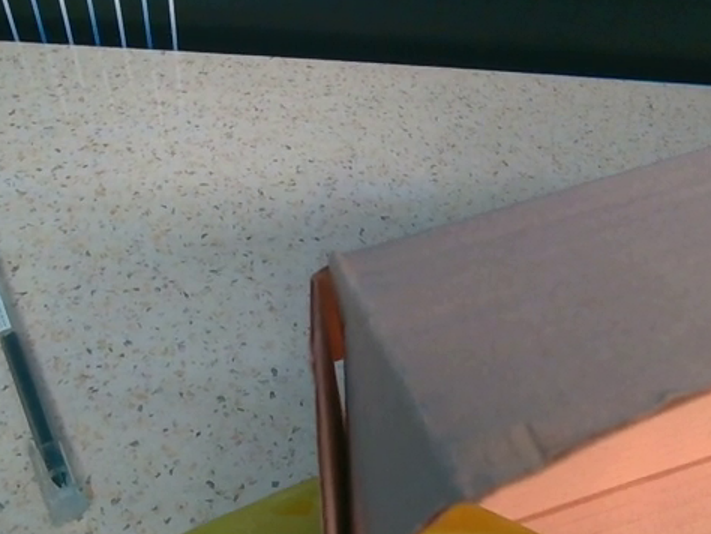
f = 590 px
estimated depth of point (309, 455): 24.3 cm
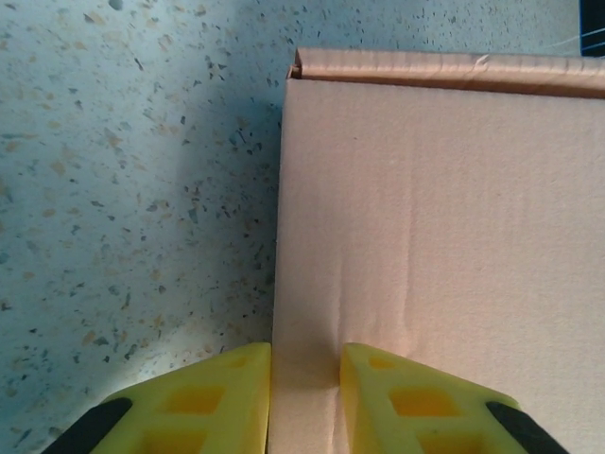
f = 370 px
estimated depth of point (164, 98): 10.1 cm
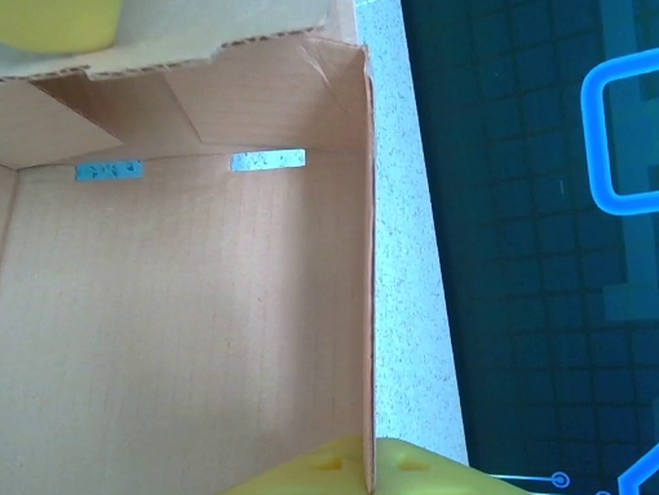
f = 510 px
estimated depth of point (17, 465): 12.6 cm
